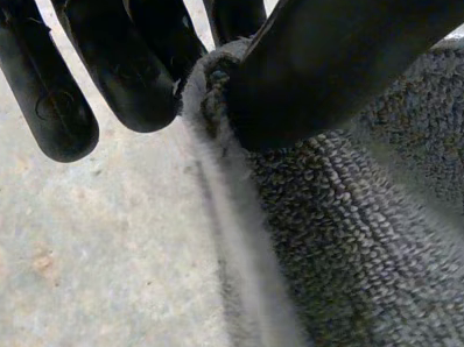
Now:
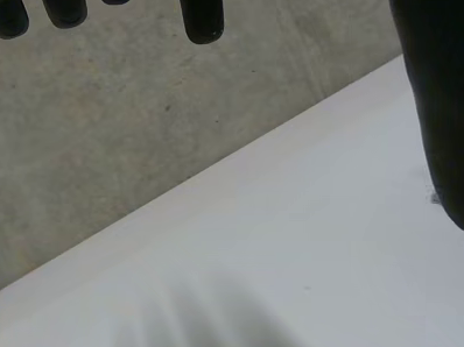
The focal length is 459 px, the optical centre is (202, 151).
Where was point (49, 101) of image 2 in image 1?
out of view
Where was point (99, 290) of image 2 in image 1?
out of view
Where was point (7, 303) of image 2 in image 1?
out of view
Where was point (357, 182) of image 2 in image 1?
out of view
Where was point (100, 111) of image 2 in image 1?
out of view
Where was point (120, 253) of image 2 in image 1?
out of view
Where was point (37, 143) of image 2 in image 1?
out of view
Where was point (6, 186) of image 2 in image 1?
out of view
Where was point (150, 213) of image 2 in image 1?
out of view
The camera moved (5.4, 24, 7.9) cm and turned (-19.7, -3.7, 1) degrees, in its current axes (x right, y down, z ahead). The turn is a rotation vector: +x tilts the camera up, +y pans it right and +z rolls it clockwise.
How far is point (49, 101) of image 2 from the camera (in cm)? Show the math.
In image 1: out of view, so can't triangulate
Depth by eye ≈ 58.5 cm
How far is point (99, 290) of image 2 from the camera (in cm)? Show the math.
In image 1: out of view, so can't triangulate
Depth by eye ≈ 44.5 cm
